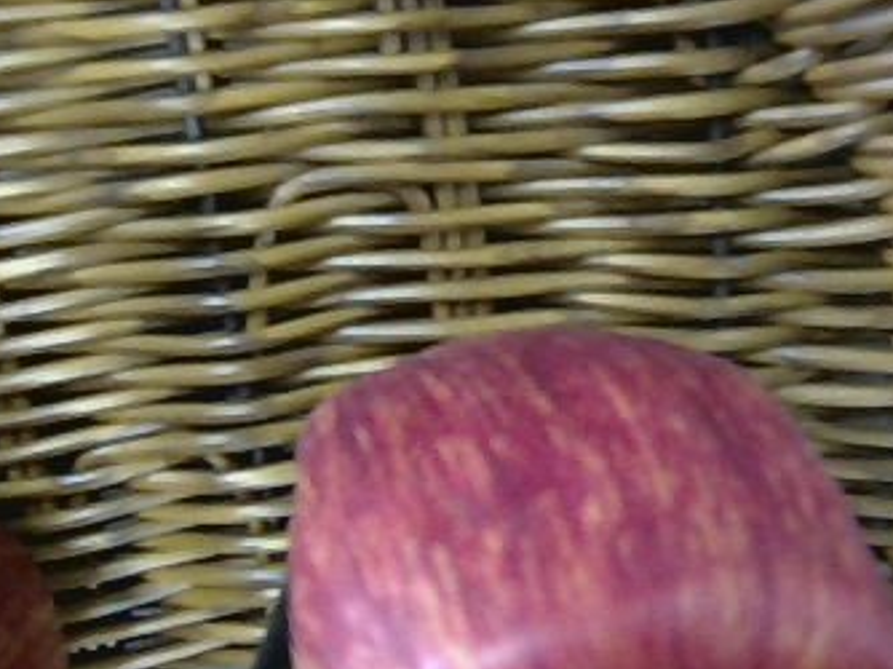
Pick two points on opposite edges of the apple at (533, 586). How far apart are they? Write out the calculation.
Actual size ≈ 5.5 cm
Edge pixels: (290, 586), (888, 586)
Size in pixels = 888 − 290 = 598 px
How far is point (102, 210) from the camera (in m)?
0.192
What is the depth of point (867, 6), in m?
0.177
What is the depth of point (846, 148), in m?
0.189
